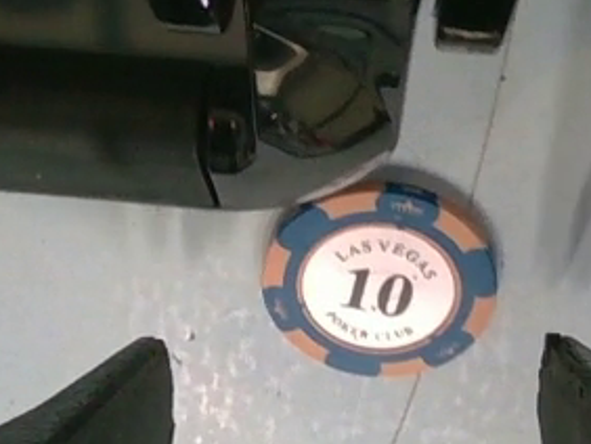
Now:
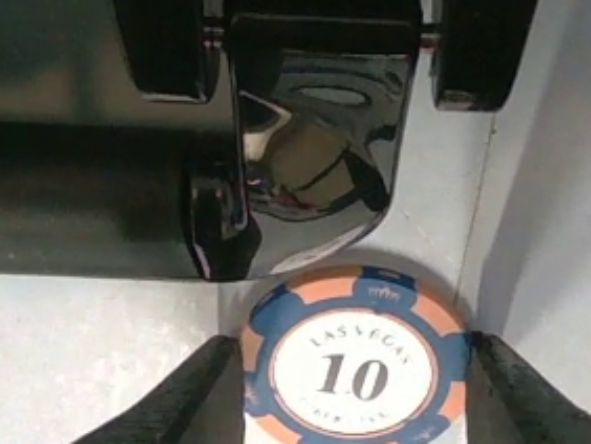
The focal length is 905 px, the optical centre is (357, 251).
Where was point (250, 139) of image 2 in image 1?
[265, 73]
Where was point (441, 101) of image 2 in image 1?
[441, 40]
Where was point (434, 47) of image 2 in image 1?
out of view
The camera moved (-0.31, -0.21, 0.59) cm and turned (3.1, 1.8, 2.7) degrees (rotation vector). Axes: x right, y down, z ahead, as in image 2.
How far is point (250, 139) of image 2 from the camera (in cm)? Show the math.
In image 1: (265, 73)
Lens distortion: small
Corrected for the turn = (265, 73) rotated by (-3.1, -1.8, -2.7) degrees = (230, 128)
Shift in x = 230 − 250 = -20 px
Pixels from centre = 230 − 357 = -127 px
Depth = (focal length × move right − pixels from centre × move ahead) / shift = (905 × (-0.31) − (-127) × 0.59) / (-20) = (-280.55 − (-74.93)) / (-20) = -205.62 / (-20) = 10.3 cm
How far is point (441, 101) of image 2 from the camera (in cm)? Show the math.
In image 1: (441, 40)
Lens distortion: small
Corrected for the turn = (441, 40) rotated by (-3.1, -1.8, -2.7) degrees = (403, 88)
Shift in x = 403 − 441 = -38 px
Pixels from centre = 403 − 357 = 46 px
Depth = (focal length × move right − pixels from centre × move ahead) / shift = (905 × (-0.31) − 46 × 0.59) / (-38) = (-280.55 − 27.14) / (-38) = -307.69 / (-38) = 8.1 cm
